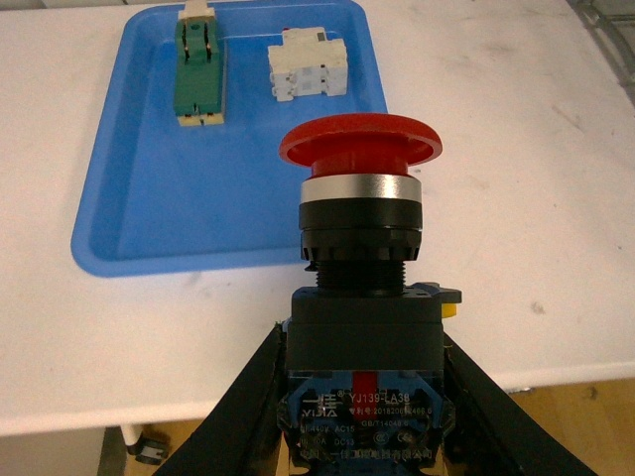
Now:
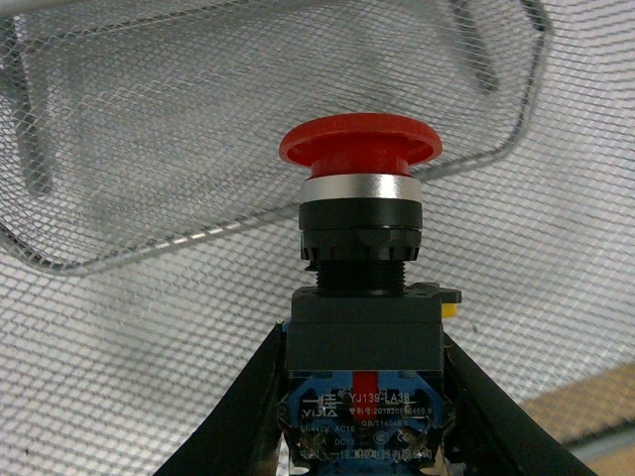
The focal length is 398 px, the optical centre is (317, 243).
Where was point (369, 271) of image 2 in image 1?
moved
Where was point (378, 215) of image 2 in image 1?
moved
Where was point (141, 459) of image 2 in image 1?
hidden
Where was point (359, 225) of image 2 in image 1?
moved
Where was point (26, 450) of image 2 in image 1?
hidden
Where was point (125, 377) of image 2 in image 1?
hidden
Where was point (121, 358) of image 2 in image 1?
hidden
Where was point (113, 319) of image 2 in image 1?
hidden
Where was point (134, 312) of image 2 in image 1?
hidden
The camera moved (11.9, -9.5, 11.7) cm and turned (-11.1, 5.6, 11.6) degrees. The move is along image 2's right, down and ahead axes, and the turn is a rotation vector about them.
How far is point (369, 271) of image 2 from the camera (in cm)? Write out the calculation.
In image 1: it moved, so can't triangulate
Depth by eye ≈ 8.2 cm
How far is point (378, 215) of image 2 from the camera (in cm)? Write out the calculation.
In image 1: it moved, so can't triangulate
Depth by eye ≈ 8.0 cm
